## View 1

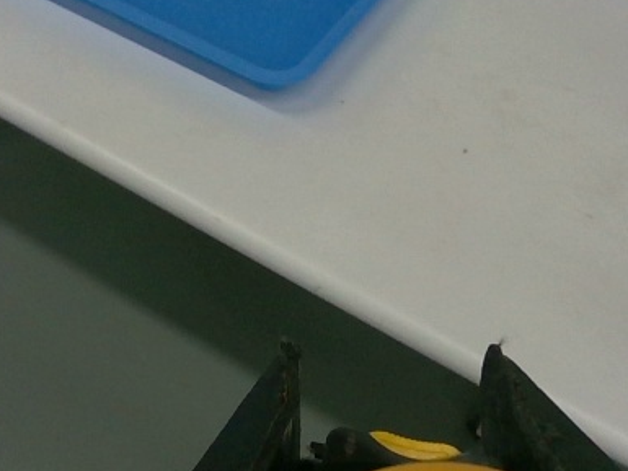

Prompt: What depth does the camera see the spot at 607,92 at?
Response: 55.6 centimeters

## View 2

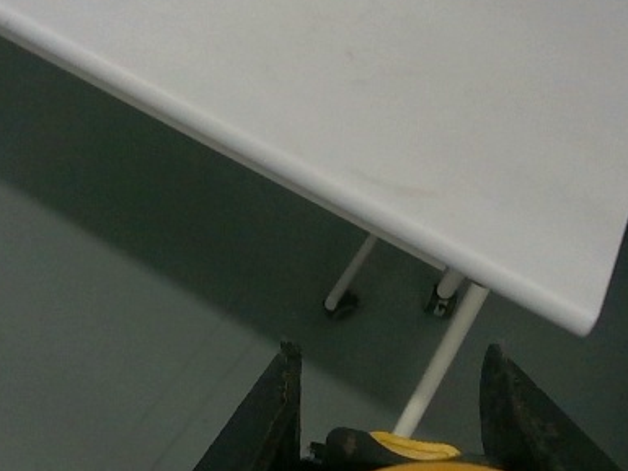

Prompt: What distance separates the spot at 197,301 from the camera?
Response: 122.1 centimeters

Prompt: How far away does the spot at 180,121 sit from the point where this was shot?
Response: 48.6 centimeters

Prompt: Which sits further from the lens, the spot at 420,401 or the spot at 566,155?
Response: the spot at 420,401

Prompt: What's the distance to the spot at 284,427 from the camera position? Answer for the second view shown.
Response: 7.9 centimeters

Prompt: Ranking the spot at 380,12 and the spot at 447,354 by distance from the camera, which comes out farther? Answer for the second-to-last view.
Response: the spot at 380,12

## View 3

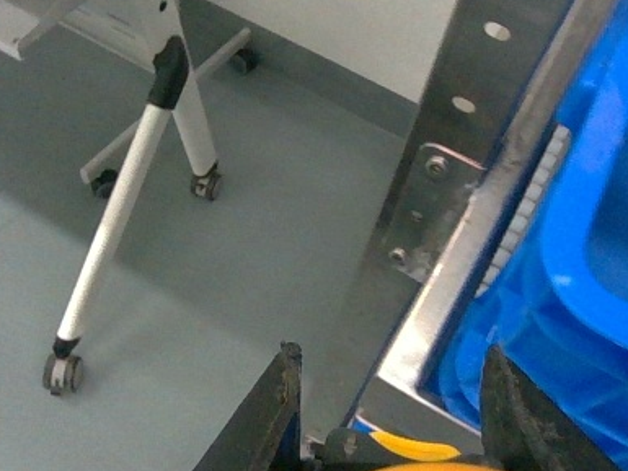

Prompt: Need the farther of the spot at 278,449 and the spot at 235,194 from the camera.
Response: the spot at 235,194

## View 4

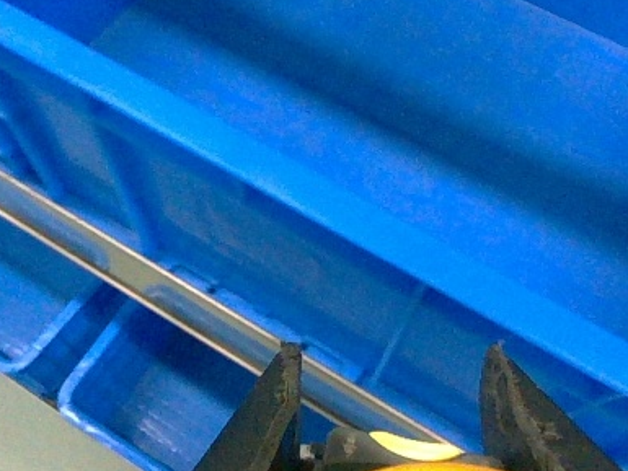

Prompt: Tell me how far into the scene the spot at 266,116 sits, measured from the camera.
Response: 40.2 centimeters

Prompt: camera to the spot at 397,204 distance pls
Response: 38.5 centimeters

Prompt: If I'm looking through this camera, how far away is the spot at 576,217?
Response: 40.6 centimeters

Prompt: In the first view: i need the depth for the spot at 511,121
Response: 51.6 centimeters

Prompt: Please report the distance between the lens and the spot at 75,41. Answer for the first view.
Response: 49.3 centimeters

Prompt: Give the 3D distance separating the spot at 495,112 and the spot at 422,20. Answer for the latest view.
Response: 9.1 centimeters

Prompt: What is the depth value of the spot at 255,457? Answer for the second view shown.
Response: 7.3 centimeters

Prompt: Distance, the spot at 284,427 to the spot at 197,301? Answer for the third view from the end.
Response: 116.6 centimeters

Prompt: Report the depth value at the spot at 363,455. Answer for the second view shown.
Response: 8.7 centimeters

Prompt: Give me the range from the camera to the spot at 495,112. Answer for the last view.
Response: 42.3 centimeters

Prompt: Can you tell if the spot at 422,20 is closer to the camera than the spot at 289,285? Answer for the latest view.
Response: no

